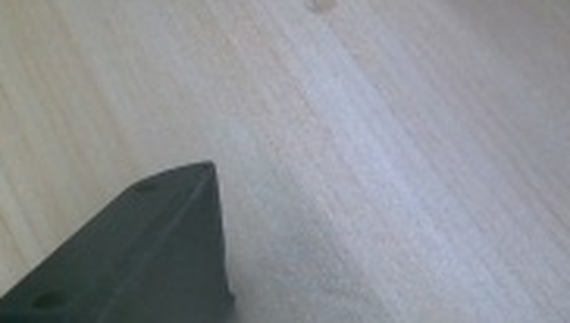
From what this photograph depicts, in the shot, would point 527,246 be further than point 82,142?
No

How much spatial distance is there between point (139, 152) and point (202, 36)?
0.084ft

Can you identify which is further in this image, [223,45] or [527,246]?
[223,45]

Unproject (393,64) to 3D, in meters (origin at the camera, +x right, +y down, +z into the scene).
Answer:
(0.019, -0.017, 0.120)

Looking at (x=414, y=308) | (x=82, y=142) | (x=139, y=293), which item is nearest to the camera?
(x=139, y=293)

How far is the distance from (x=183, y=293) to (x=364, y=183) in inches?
1.49

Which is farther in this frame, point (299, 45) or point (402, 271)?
point (299, 45)

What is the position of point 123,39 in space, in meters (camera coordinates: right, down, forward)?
(-0.029, -0.023, 0.135)

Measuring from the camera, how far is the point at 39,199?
12.1 centimetres

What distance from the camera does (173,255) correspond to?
0.264ft

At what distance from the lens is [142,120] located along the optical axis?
0.125m

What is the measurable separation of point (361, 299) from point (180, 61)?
0.057 metres

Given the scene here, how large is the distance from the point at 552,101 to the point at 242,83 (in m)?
0.054

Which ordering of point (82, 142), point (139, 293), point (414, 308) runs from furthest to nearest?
point (82, 142)
point (414, 308)
point (139, 293)

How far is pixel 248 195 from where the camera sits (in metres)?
0.113

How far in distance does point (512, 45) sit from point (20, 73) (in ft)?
0.293

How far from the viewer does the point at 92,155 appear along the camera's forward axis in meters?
0.123

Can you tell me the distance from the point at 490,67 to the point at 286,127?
0.037 metres

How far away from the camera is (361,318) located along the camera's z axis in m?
0.099

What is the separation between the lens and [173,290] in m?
0.081

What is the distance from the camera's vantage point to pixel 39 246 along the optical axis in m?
0.116

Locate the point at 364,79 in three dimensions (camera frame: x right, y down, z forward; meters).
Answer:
(0.014, -0.014, 0.120)

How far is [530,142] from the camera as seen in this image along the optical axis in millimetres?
107
